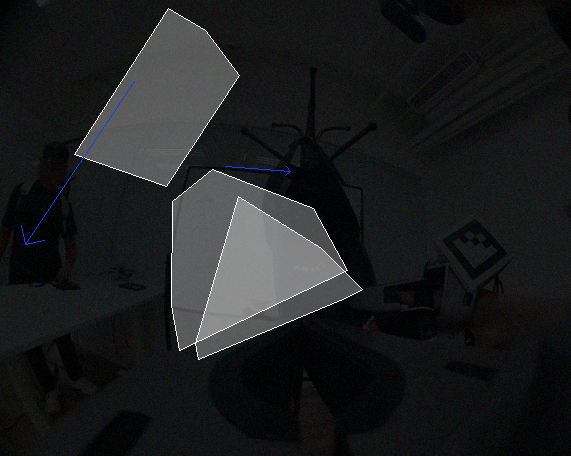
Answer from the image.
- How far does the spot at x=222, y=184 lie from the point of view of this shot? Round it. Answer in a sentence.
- Relative to the camera, the spot at x=222, y=184 sits at a depth of 0.97 m.
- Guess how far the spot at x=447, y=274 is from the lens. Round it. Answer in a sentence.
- In camera coordinates, the spot at x=447, y=274 has a depth of 0.10 m.
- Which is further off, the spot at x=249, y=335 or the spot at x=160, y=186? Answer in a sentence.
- In terms of distance to the camera, between the spot at x=249, y=335 and the spot at x=160, y=186 the larger belongs to the spot at x=160, y=186.
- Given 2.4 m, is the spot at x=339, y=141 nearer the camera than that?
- yep
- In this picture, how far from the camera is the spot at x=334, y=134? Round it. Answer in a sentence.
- In this image, the depth of the spot at x=334, y=134 is roughly 1.61 m.
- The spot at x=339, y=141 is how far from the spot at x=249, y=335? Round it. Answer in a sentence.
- Measured in 3D, the distance from the spot at x=249, y=335 to the spot at x=339, y=141 is 1.93 m.
